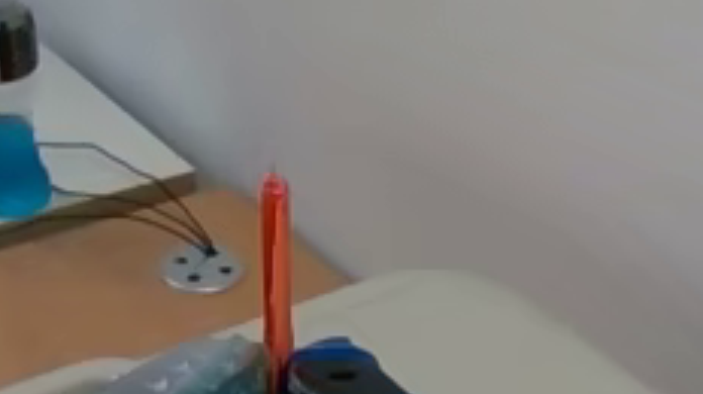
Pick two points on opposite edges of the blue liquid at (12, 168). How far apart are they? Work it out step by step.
True size ≈ 9.4 cm
Edge pixels: (12, 116), (12, 219)
Apparent size = 219 − 116 = 103 px
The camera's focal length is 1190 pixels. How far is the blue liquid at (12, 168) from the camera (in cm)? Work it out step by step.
Depth = focal length × true size ÷ apparent size = 1190 × 9.4 ÷ 103 = 108.6 cm
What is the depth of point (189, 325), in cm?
100.4
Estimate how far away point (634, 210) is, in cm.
79.0
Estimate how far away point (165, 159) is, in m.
1.20
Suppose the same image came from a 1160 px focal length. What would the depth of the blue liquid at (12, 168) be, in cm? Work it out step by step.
Depth = focal length × true size ÷ apparent size = 1160 × 9.4 ÷ 103 = 105.9 cm
